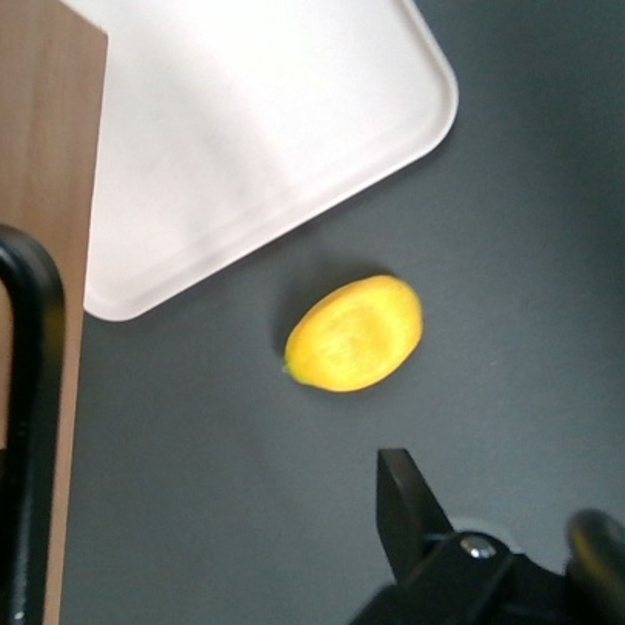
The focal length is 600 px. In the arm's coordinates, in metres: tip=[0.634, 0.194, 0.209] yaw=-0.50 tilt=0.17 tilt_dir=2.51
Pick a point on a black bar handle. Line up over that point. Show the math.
Black bar handle: at (13, 254)
Where the gripper would land: (282, 301)
Error right in the picture ~ -0.029 m
Error up in the picture ~ 0.057 m
Picture right, in the arm's axes = (cos(yaw), sin(yaw)) = (cos(-0.50), sin(-0.50)) = (0.878, -0.479)
Picture up, in the arm's axes = (-sin(yaw), cos(yaw)) = (0.479, 0.878)
Move = error right * picture right + error up * picture up = -0.029 * (0.878, -0.479) + 0.057 * (0.479, 0.878) = (0.002, 0.064) m
Goal = tip + move = (0.634, 0.194) + (0.002, 0.064) = (0.636, 0.258) m
Length of the move = sqrt(0.002**2 + 0.064**2) = 0.064 m
Lined up to begin with (within 0.02 m)? 0.064 >= 0.02, so no
